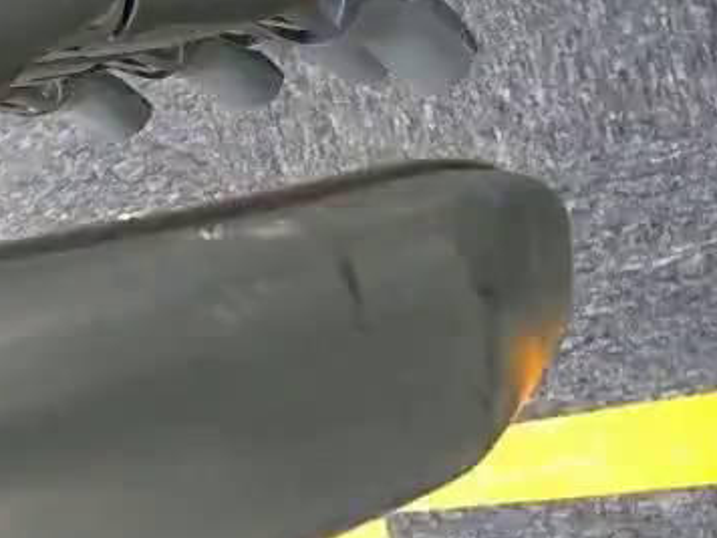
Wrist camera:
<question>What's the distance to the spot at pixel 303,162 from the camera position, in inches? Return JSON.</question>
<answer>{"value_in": 28.7}</answer>
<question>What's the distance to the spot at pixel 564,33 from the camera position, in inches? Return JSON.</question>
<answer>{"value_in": 24.2}</answer>
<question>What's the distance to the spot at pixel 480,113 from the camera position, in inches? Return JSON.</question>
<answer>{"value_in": 25.6}</answer>
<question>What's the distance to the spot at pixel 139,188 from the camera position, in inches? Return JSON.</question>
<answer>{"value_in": 32.3}</answer>
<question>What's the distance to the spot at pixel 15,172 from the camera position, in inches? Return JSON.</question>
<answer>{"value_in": 35.7}</answer>
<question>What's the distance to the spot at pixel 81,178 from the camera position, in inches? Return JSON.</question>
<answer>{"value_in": 33.7}</answer>
